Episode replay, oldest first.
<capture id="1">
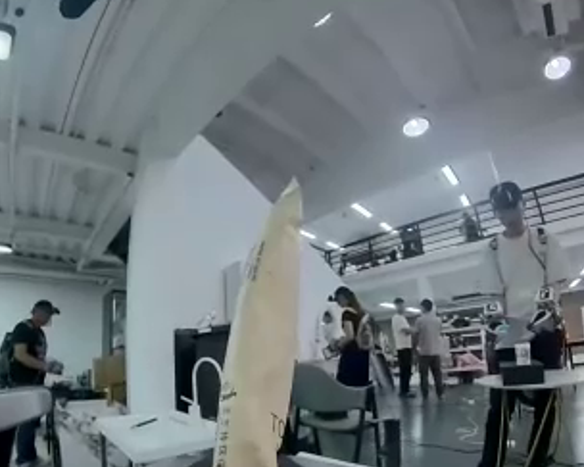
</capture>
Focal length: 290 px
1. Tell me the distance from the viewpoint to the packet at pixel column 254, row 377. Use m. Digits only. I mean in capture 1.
0.09
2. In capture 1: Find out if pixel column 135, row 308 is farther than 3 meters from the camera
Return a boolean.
false
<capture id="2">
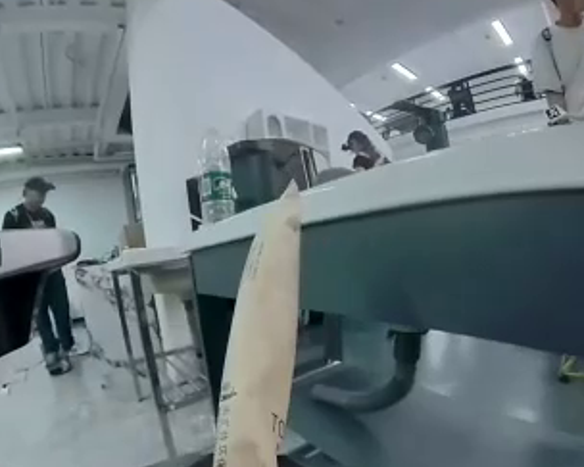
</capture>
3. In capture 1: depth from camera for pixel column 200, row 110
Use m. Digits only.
1.81
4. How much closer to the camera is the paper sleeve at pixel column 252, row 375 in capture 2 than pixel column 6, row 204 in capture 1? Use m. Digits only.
2.37
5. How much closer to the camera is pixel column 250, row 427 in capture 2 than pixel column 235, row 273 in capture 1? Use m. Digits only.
3.02
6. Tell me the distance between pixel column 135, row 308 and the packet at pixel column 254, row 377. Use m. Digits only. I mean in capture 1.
1.93
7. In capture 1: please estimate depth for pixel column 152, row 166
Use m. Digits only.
2.05
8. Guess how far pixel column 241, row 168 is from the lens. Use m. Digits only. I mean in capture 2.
1.58
